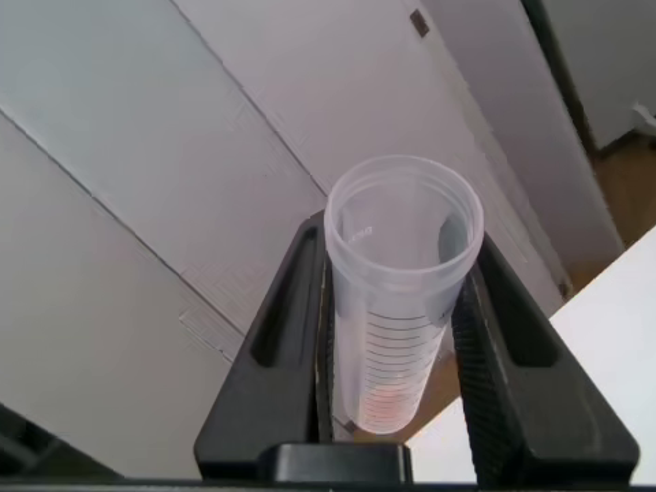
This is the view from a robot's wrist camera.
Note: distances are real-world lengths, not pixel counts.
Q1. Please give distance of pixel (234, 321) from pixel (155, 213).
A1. 33.9 cm.

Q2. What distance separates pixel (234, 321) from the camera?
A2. 115.7 cm.

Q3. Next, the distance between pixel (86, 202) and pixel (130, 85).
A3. 26.4 cm.

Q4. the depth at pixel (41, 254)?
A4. 88.6 cm.

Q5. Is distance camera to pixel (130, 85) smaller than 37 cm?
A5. No.

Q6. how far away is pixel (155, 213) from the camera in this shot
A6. 101.6 cm.

